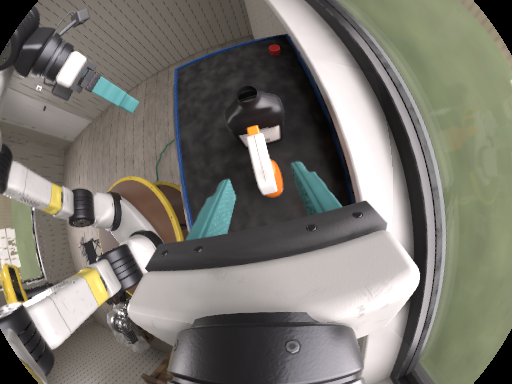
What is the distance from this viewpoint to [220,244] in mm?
73

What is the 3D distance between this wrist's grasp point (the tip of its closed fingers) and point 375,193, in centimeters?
25.2

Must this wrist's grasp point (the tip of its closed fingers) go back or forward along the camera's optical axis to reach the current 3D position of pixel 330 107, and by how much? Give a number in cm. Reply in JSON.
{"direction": "forward", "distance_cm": 13.4}

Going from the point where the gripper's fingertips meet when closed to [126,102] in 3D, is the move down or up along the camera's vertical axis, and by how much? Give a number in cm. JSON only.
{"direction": "up", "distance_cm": 13.4}

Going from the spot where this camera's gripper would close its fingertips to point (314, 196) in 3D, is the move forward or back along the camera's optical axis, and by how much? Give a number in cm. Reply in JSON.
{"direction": "back", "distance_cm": 7.9}

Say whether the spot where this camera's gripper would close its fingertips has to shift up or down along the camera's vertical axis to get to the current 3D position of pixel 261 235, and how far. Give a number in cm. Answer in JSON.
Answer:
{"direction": "down", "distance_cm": 3.0}

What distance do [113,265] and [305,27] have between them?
0.843 m

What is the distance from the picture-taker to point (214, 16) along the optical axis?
1.145 m

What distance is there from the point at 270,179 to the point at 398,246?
7.68 inches

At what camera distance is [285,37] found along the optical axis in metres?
0.469

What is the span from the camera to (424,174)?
227 mm

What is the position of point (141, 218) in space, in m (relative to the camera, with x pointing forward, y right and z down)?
(0.554, -0.430, 0.099)

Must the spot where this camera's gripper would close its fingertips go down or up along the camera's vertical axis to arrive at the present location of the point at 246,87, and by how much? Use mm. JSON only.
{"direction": "up", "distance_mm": 165}

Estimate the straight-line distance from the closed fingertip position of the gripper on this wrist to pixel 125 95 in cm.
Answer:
25.3

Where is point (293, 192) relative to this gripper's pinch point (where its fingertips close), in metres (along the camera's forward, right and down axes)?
(0.258, 0.090, 0.013)

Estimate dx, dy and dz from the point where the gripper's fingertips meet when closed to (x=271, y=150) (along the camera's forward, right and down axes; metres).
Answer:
(0.271, 0.035, -0.099)

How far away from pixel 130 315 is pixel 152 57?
251.0cm

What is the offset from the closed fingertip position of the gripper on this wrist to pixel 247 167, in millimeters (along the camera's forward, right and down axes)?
(279, -29, -54)

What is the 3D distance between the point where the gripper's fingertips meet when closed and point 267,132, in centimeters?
21.7

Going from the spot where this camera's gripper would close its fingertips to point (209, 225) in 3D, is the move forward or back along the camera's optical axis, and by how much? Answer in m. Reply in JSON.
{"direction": "back", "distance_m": 0.074}
